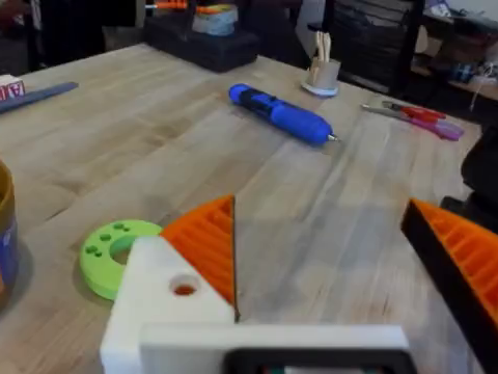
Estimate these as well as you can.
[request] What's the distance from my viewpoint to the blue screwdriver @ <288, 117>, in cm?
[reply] roughly 62.0 centimeters
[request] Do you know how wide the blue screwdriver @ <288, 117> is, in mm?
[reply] roughly 43 millimeters
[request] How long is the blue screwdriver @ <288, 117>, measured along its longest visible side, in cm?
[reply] roughly 21.4 centimeters
